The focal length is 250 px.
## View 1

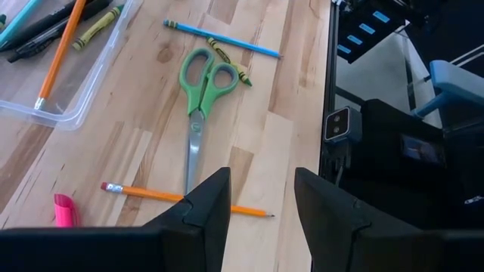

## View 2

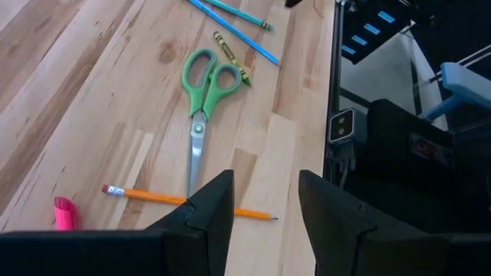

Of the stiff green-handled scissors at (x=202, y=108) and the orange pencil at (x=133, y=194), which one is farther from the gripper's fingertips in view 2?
stiff green-handled scissors
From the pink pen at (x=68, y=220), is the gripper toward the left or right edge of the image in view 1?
right
